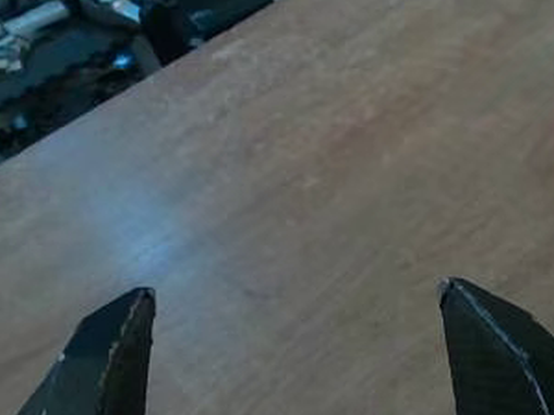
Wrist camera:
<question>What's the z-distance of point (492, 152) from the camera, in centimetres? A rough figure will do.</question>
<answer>32 cm</answer>
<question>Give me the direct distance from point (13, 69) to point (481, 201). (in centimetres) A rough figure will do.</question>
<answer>145 cm</answer>
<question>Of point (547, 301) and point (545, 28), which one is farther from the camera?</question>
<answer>point (545, 28)</answer>
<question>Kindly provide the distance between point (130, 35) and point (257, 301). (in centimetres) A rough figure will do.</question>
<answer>138 cm</answer>
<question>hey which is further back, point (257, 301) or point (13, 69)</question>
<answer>point (13, 69)</answer>
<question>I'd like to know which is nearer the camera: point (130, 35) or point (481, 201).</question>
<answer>point (481, 201)</answer>
